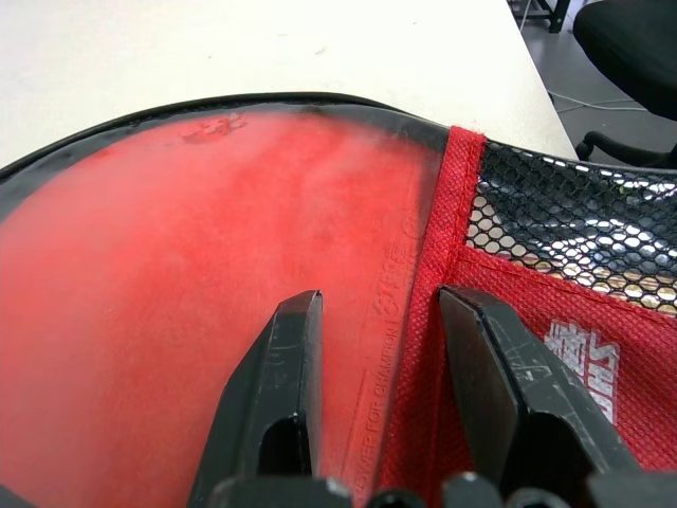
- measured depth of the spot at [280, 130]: 0.154 metres
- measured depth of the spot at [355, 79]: 0.213 metres
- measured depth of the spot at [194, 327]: 0.109 metres
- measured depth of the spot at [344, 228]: 0.129 metres
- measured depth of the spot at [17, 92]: 0.205 metres
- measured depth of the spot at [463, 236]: 0.117 metres
